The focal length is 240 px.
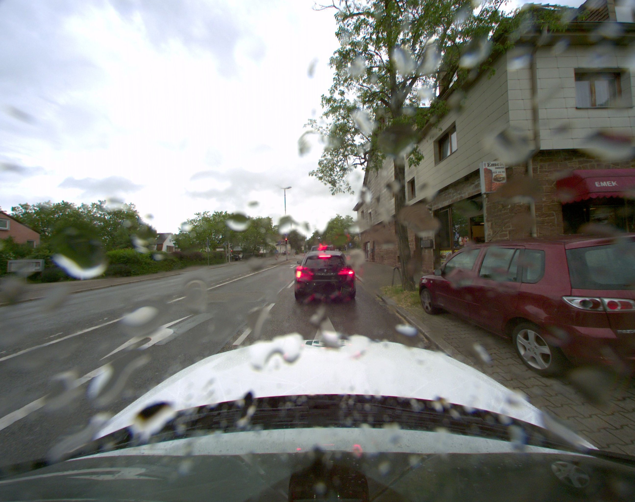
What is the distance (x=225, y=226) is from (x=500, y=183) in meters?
56.3

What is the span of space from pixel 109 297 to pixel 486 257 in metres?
11.8

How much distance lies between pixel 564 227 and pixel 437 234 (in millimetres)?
4517

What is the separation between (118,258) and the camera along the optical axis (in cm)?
1792

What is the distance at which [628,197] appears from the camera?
22.0 feet

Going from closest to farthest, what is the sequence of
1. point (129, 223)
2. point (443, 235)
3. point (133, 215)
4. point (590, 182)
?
point (590, 182)
point (443, 235)
point (129, 223)
point (133, 215)

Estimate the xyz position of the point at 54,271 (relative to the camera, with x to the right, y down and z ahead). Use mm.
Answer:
(-19403, 1558, 17257)

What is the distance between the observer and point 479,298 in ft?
11.3

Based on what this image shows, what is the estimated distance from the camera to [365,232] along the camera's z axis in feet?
84.6

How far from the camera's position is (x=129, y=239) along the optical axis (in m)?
39.0

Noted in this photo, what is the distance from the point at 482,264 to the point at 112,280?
20.0m

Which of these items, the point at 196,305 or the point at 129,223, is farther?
the point at 129,223

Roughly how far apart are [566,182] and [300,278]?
759 centimetres

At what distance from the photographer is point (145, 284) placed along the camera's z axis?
43.0 feet

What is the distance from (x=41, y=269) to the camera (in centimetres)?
1701

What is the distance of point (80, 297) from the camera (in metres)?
9.40

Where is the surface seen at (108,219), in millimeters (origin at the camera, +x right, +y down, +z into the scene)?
(-45267, -6389, 50335)

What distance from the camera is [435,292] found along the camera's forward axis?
185 inches

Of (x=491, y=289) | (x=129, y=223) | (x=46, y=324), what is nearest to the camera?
(x=491, y=289)

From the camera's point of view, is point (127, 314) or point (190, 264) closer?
point (127, 314)

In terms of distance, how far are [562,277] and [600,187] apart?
5.87m

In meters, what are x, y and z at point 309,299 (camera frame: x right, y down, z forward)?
(-0.34, 1.37, 6.63)

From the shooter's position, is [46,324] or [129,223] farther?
[129,223]
